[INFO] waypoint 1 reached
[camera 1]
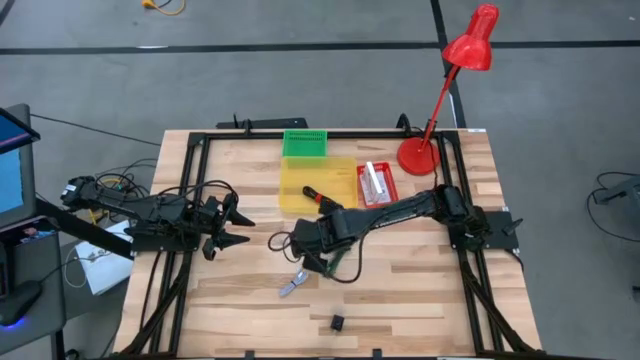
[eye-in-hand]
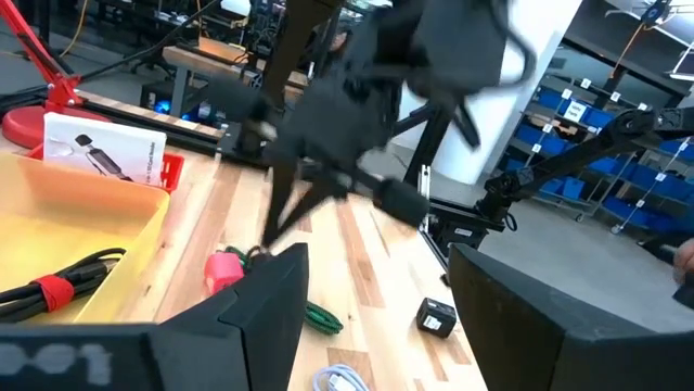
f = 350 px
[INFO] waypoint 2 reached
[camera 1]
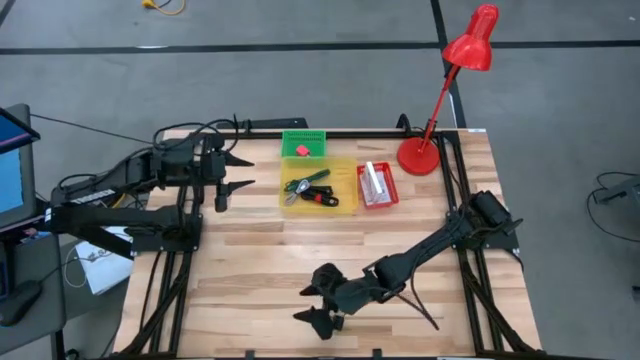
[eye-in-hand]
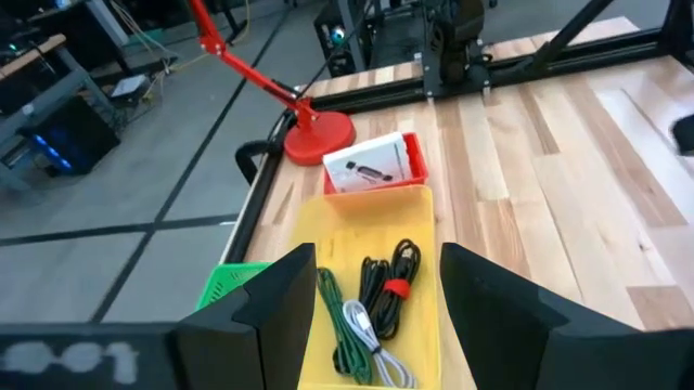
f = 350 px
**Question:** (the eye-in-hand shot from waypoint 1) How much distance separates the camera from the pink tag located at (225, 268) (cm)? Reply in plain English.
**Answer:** Roughly 36.8 centimetres from the viewpoint.

